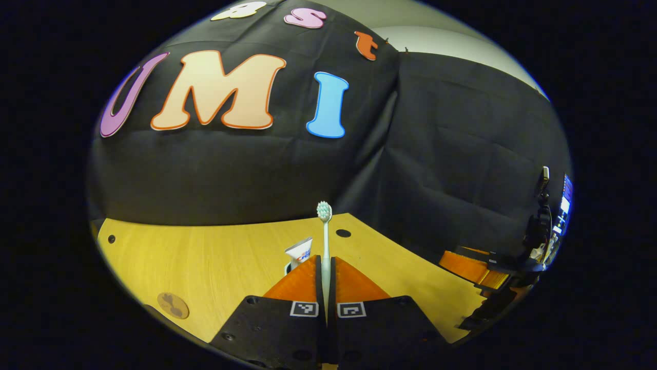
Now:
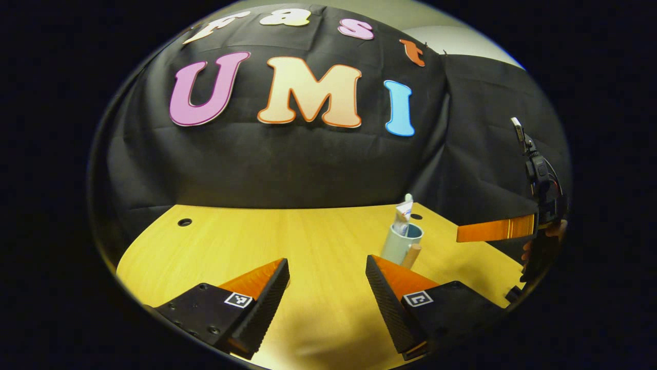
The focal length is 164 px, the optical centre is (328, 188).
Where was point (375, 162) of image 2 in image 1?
[289, 170]
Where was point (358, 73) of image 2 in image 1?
[282, 63]
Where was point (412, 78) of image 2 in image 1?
[354, 72]
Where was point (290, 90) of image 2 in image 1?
[190, 88]
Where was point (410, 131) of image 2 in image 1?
[339, 132]
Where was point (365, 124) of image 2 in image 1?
[278, 124]
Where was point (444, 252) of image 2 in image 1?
hidden
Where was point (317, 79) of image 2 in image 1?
[226, 72]
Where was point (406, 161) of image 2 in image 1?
[332, 168]
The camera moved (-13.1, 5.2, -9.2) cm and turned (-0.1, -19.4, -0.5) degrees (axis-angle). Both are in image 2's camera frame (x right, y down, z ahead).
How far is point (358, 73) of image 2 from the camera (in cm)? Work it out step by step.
In image 1: (282, 63)
Lens distortion: too large to triangulate
Depth ≈ 47.9 cm
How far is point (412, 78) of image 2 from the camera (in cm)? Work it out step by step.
In image 1: (354, 72)
Lens distortion: too large to triangulate
Depth ≈ 55.5 cm
